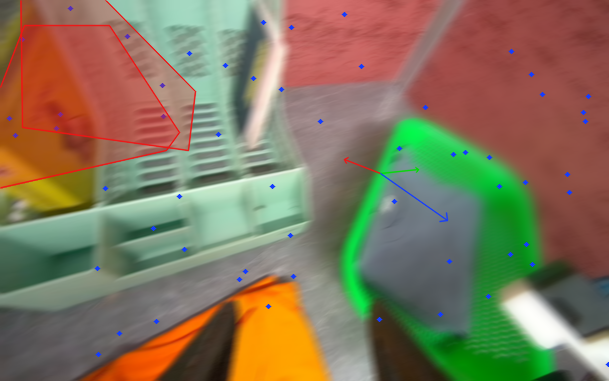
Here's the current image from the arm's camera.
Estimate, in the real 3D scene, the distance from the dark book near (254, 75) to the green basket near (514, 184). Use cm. 50.4 cm.
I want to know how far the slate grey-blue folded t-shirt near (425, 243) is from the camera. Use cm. 38.1 cm.
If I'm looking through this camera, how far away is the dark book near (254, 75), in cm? 33.4 cm.
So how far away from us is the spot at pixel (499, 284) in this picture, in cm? 33.2 cm.
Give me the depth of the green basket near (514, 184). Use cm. 40.1 cm.
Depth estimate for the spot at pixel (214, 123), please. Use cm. 42.7 cm.
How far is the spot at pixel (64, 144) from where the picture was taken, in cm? 24.9 cm.
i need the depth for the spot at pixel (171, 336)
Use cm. 25.6 cm.
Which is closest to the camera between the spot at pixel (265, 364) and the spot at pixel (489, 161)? The spot at pixel (265, 364).
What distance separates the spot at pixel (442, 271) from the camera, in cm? 36.2 cm.
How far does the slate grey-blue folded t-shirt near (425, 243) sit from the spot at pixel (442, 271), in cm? 4.7 cm.
